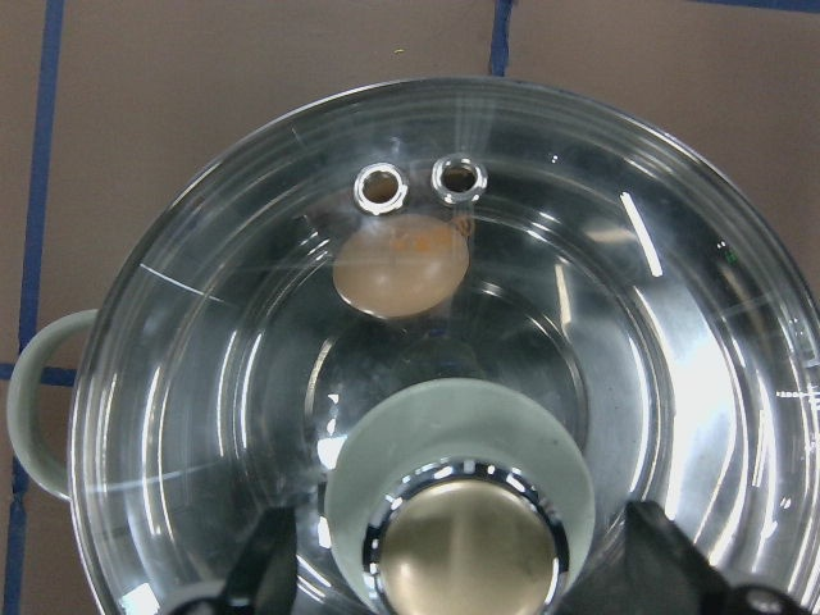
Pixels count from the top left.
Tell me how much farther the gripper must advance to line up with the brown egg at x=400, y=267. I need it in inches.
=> Still 3.6 in.
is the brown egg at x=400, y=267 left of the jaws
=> yes
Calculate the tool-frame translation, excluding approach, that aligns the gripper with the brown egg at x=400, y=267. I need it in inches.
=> It's 0.7 in to the left and 2.6 in up in the gripper's frame.
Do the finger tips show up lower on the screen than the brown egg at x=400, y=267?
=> Yes.
